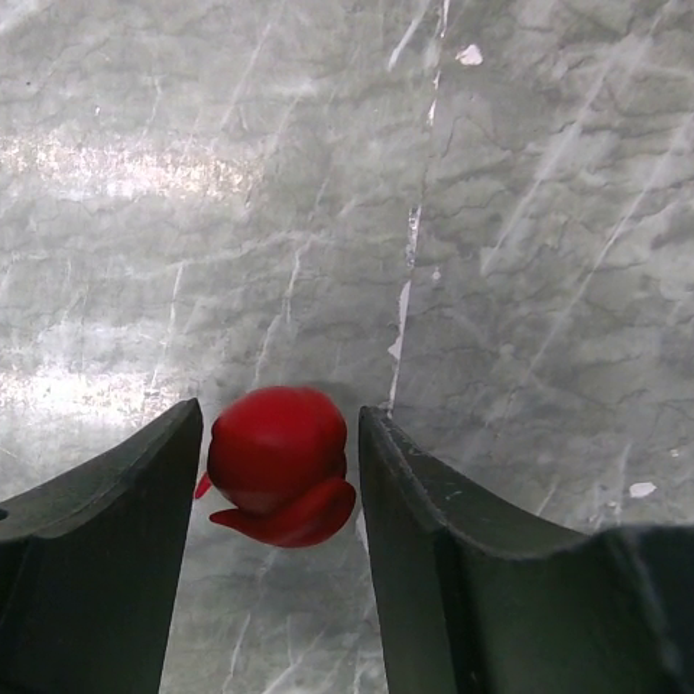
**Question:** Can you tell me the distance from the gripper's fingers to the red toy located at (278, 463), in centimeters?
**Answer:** 2.8

